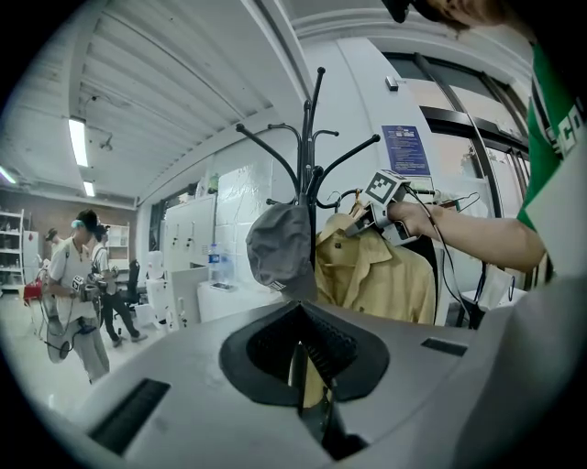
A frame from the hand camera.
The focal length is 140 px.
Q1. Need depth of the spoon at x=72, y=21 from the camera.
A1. Spoon not visible.

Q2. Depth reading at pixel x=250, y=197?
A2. About 69.4 cm.

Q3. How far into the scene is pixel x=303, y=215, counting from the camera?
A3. About 31.5 cm.

